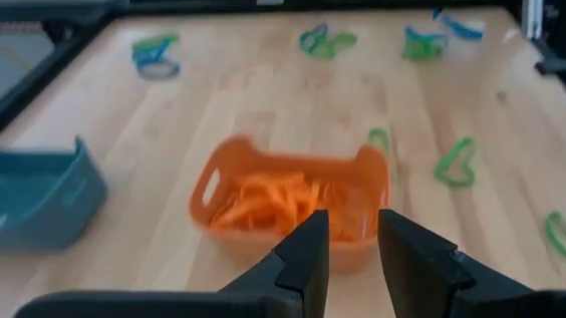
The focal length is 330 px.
Operator: remaining fingertip advance to the dark teal basket near (54,210)?
A. 52.5 cm
B. 27.4 cm
C. 100.6 cm
D. 14.3 cm
Robot: D. 14.3 cm
Operator: How far does the hand need to go straight ahead to be even with the orange basket near (359,173)?
A. 34.5 cm
B. 18.7 cm
Robot: B. 18.7 cm
Operator: aim check on the orange basket near (359,173), tolerance 3 cm
A. Yes
B. No
Robot: B. No
Operator: Left or right: where is the dark teal basket near (54,210) relative to the jaws?
A. left
B. right
Robot: A. left
